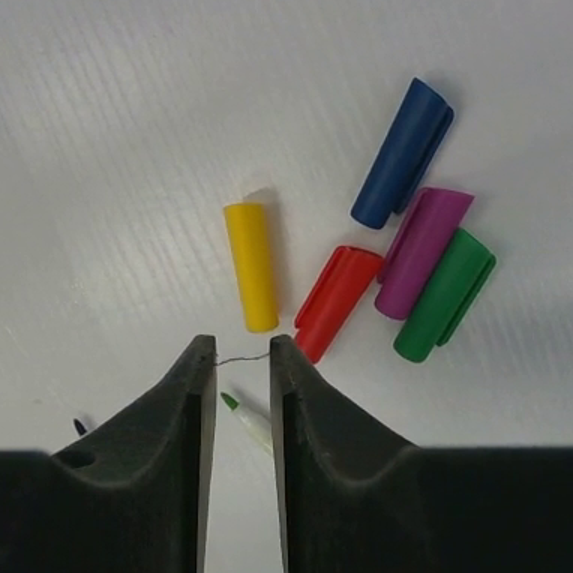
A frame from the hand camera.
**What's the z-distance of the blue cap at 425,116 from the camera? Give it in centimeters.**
Maybe 15.8 cm.

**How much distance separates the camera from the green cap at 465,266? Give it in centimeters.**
16.6 cm from the camera.

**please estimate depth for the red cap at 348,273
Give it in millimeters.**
179 mm or so.

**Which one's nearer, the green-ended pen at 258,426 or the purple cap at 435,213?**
The purple cap is nearer.

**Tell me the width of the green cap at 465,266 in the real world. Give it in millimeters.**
My estimate is 14 mm.

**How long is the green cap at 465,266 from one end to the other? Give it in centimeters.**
Maybe 4.0 cm.

